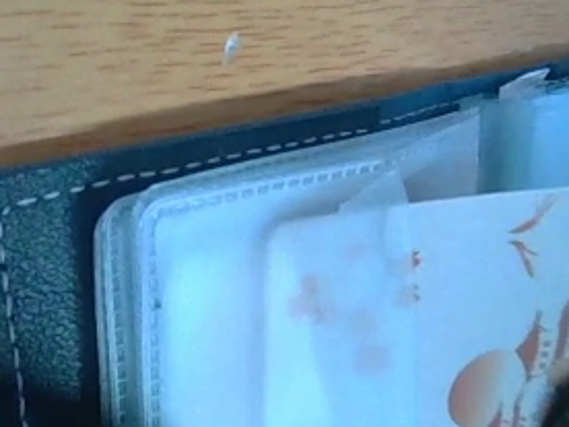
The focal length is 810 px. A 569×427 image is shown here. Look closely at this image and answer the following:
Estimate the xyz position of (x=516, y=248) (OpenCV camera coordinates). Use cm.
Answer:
(3.2, 0.5, 12.0)

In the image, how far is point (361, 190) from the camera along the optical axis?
4.17 inches

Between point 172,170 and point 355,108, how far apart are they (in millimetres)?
32

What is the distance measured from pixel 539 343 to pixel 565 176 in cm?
3.1

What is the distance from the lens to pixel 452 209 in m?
0.112

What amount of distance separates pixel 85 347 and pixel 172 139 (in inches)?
1.01

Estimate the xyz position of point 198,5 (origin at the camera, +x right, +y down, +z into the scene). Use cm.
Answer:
(-1.0, -2.4, 9.3)

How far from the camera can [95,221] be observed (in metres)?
0.085

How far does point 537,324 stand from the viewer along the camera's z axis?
0.414ft

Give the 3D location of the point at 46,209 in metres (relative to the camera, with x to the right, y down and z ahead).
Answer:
(-0.025, 0.000, 0.082)

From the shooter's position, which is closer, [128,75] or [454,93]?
[128,75]

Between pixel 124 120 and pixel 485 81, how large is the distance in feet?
0.206

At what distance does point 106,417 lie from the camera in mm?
90

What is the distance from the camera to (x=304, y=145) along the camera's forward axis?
4.09 inches

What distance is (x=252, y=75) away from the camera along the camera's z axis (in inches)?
3.98

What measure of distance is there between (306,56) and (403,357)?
0.042 metres

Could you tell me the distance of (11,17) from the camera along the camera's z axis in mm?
77

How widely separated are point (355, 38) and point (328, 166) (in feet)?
0.071

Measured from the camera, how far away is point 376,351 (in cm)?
11.0
